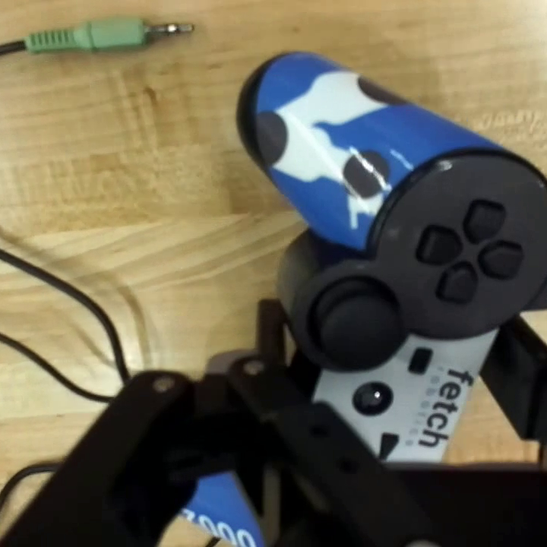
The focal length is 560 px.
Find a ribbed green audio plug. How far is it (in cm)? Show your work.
Position in the image: (123, 33)
Endpoints: (24, 41), (193, 27)
Apparent size = sqrt((193 - 24)**2 + (41 - 27)**2) = 170 px
Real size ~ 5.1 cm
Depth = focal length * real size / apparent size = 560 * 5.1 / 170 = 16.8 cm
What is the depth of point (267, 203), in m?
0.196
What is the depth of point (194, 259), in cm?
20.5
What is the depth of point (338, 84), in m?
0.142
